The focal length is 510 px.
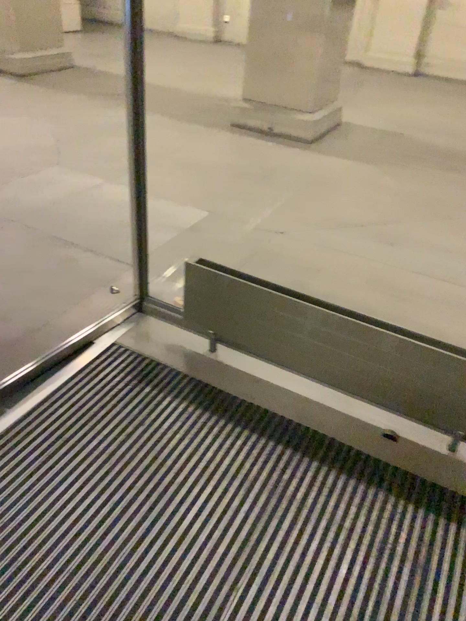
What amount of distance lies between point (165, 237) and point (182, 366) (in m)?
1.13

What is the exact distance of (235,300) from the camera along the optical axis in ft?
6.42

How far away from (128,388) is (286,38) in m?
3.70

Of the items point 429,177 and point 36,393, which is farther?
point 429,177

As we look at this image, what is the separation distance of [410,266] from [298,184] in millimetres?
1262

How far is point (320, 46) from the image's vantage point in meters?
4.34

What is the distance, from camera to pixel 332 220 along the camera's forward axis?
11.1ft

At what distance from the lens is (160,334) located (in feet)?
7.32

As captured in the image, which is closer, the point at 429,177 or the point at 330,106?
the point at 429,177

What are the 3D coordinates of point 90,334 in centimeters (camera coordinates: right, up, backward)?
(-60, -13, -218)

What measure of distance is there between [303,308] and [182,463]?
67cm

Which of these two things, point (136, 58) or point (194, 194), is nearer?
point (136, 58)

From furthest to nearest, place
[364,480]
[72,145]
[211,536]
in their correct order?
[72,145] > [364,480] > [211,536]

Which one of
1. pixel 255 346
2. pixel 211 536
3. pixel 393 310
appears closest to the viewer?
pixel 211 536

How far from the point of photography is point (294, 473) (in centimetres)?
169

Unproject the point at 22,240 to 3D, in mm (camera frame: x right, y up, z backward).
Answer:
(-1167, 354, -2854)

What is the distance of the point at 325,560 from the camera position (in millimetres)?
1451

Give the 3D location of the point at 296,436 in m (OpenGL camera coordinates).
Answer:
(0.23, -0.47, -1.82)

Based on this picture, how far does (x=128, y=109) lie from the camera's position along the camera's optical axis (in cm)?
191

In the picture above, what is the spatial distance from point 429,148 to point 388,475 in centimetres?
401

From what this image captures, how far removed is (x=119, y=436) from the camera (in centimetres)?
176

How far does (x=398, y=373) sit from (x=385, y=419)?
0.84 feet

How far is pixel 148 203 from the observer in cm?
334
